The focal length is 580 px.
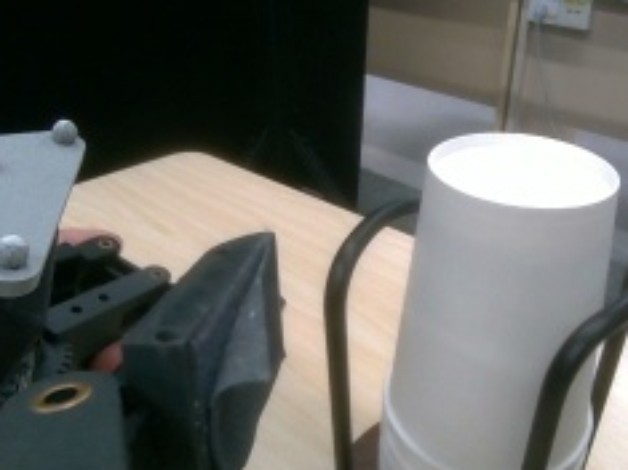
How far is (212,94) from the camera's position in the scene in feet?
4.715

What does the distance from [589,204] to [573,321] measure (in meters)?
0.033

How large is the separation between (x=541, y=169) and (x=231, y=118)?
4.557 ft

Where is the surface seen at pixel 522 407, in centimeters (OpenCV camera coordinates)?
(5.9, 4.9, 15.7)

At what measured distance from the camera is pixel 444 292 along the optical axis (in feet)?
0.522

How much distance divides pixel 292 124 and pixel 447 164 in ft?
4.587

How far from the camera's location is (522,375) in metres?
0.153

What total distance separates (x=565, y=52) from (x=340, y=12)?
2.007 ft

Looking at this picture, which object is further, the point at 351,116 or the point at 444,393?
the point at 351,116

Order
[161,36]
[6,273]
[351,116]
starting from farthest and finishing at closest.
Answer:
[351,116]
[161,36]
[6,273]

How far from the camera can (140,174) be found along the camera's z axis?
542 mm

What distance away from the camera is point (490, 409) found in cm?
16.0

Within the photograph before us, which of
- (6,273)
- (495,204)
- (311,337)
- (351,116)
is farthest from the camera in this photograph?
(351,116)

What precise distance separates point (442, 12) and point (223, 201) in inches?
56.36

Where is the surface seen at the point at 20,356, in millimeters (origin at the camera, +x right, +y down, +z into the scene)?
(-60, 25, 133)

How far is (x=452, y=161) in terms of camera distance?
0.162 metres

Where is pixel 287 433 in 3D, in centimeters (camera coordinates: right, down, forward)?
(-1.1, 9.2, 27.5)

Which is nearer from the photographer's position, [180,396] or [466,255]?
[180,396]

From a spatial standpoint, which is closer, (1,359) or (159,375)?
(159,375)

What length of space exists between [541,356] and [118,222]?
0.377m

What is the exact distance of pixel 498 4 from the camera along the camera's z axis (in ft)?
5.049

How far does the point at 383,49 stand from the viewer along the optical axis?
190.8 cm

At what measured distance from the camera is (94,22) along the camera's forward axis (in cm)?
121.2
